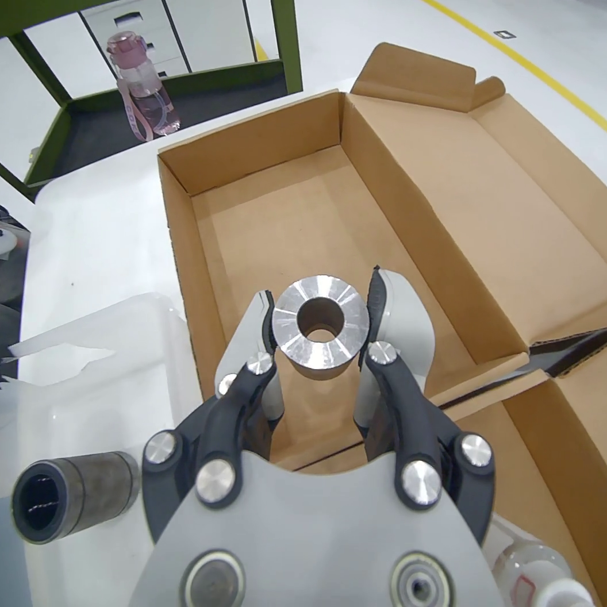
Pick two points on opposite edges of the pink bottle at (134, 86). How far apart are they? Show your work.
Physical size: about 9.0 cm
Opposite edges: (121, 93), (158, 77)
Size in the image = sqrt((158 - 121)^2 + (93 - 77)^2) = 40 px
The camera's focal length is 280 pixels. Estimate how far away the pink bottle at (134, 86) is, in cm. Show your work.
Distance from the camera = focal length * physical size / size in the image = 280 * 9.0 / 40 = 63.0 cm
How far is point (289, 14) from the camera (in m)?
0.39
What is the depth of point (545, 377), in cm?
16.5
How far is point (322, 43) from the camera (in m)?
1.58
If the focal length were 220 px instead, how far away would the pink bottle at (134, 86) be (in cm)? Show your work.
Distance from the camera = focal length * physical size / size in the image = 220 * 9.0 / 40 = 49.5 cm
